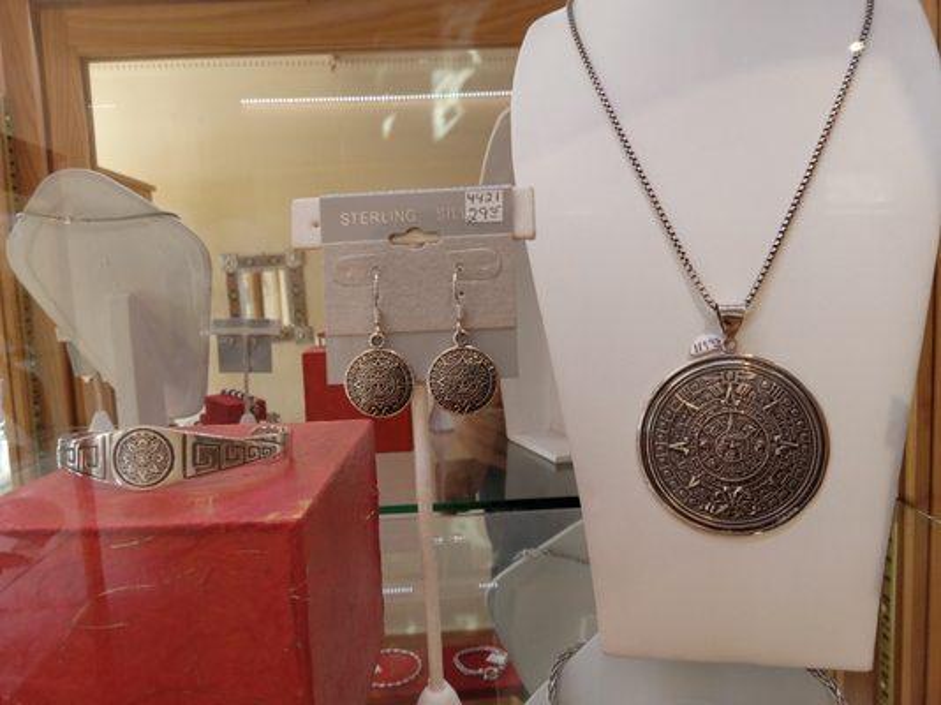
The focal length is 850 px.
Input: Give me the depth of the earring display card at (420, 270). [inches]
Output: 8.8in
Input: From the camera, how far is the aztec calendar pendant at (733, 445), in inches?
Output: 9.0in
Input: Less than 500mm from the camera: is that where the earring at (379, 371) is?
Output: yes
